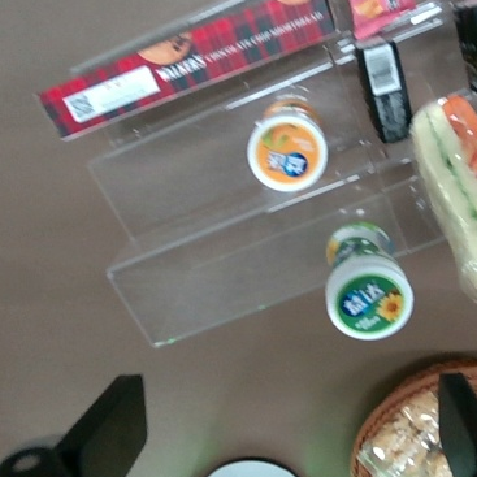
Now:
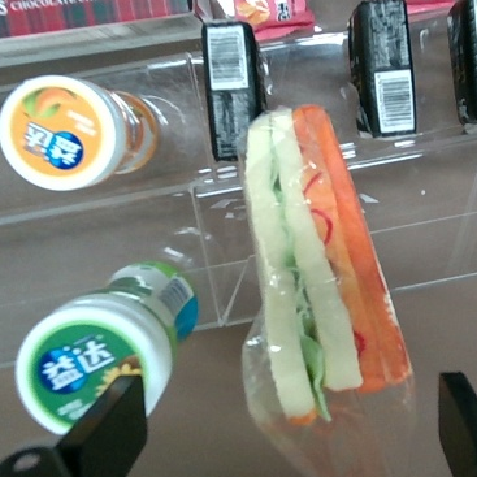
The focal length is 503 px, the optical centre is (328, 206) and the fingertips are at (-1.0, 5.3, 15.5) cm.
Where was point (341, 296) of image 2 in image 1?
out of view
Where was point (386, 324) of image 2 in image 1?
out of view
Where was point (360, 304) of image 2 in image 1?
out of view
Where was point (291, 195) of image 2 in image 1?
[461, 169]
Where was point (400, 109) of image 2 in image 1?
out of view
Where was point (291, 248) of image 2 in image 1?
[472, 205]
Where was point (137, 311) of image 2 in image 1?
[385, 261]
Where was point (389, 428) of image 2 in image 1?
out of view
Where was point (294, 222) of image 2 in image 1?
[469, 187]
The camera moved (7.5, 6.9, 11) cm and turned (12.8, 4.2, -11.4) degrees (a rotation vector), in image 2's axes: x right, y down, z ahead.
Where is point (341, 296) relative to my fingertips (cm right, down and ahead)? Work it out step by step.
In image 1: out of view, so can't triangulate
Depth by eye ≈ 19.3 cm
Right of the camera = (x − centre x) × depth ÷ focal length = (341 − 328) × 19.3 ÷ 503 = 0.5 cm
Down from the camera = (y − centre y) × depth ÷ focal length = (296 − 206) × 19.3 ÷ 503 = 3.5 cm
Offset = (right, down, depth) − fingertips = (0.5, 3.5, 19.3) − (-1.0, 5.3, 15.5) = (1.5, -1.8, 3.8) cm
Would closing now pinch that exact spot? no
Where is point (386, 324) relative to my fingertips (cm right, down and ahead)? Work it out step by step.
In image 1: out of view, so can't triangulate
Depth by eye ≈ 18.9 cm
Right of the camera = (x − centre x) × depth ÷ focal length = (386 − 328) × 18.9 ÷ 503 = 2.2 cm
Down from the camera = (y − centre y) × depth ÷ focal length = (324 − 206) × 18.9 ÷ 503 = 4.4 cm
Offset = (right, down, depth) − fingertips = (2.2, 4.4, 18.9) − (-1.0, 5.3, 15.5) = (3.2, -0.9, 3.4) cm
Would closing now pinch that exact spot? no
